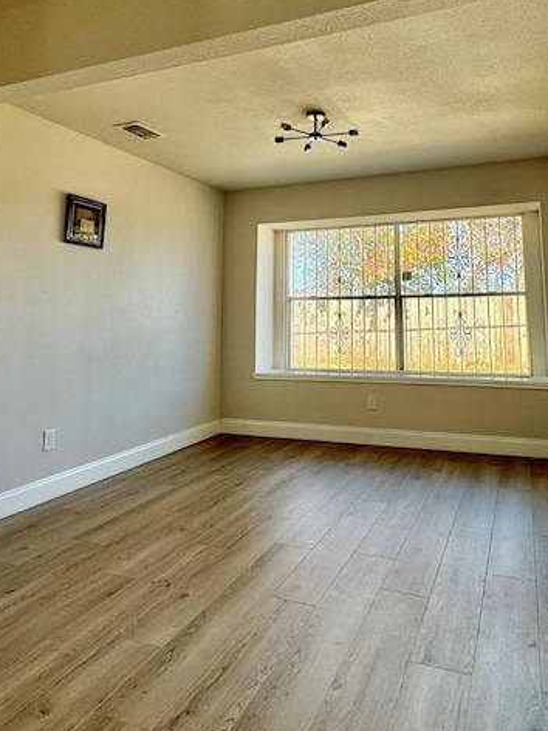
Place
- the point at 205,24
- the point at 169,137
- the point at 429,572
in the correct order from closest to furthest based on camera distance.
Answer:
1. the point at 205,24
2. the point at 429,572
3. the point at 169,137

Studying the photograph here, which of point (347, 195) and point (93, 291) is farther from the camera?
point (347, 195)

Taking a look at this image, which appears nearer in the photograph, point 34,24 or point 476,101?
point 34,24

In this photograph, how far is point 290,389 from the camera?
16.8ft

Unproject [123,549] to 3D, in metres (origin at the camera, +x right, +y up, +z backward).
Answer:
(-0.71, -0.84, -2.90)

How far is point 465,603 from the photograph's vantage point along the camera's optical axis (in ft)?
7.41

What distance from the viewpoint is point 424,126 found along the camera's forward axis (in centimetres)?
327

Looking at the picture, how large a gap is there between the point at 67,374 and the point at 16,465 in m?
0.60

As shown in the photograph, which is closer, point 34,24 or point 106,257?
point 34,24

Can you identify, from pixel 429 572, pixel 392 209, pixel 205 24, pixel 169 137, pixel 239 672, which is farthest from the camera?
pixel 392 209

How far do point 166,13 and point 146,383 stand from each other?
310 cm

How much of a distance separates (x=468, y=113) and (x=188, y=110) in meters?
1.79

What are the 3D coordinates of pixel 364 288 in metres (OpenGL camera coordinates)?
(0.88, 0.77, -4.95)

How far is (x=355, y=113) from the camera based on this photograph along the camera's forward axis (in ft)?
10.1

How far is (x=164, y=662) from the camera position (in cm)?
201

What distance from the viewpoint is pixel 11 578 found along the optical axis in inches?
105

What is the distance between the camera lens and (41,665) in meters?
2.04

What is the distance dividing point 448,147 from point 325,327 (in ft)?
6.87

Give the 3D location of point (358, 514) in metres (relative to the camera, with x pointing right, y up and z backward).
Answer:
(0.50, -0.80, -3.21)

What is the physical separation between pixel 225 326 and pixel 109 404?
1.60m

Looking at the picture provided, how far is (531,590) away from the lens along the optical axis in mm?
2322

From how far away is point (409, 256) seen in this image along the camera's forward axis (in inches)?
185

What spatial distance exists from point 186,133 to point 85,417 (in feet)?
6.82
